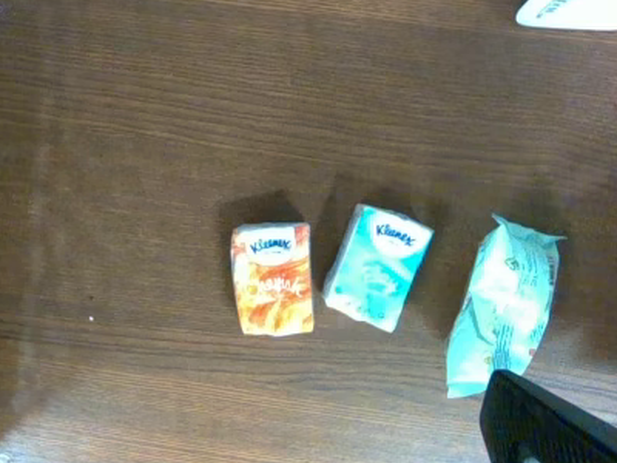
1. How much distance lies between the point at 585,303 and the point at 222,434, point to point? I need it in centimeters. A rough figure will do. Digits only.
29
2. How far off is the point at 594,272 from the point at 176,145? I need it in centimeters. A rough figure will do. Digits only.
32
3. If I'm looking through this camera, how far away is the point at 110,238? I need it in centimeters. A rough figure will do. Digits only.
36
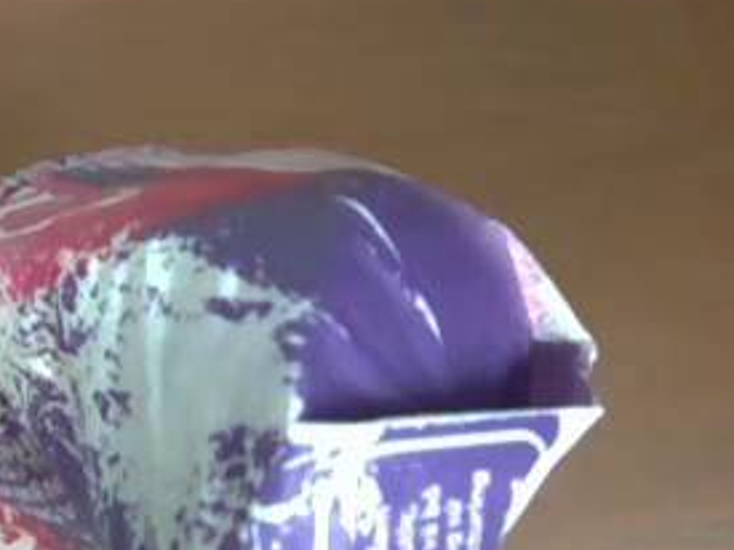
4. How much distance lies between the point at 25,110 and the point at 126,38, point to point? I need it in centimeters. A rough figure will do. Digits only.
5
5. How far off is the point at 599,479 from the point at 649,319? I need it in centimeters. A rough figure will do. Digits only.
7
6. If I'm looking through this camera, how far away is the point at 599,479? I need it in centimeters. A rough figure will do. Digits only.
33
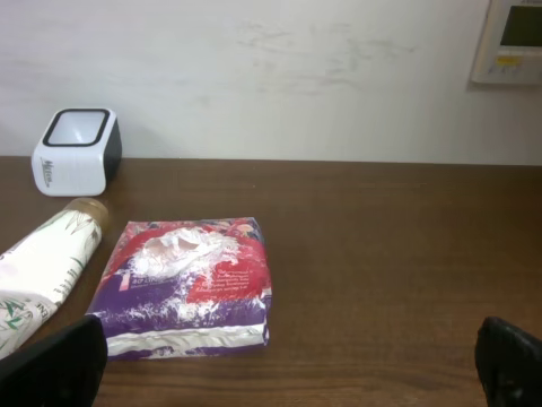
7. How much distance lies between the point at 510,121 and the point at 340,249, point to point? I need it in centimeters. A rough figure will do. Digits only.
42
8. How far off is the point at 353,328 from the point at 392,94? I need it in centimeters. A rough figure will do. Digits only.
41
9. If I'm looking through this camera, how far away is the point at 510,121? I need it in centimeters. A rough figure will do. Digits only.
60
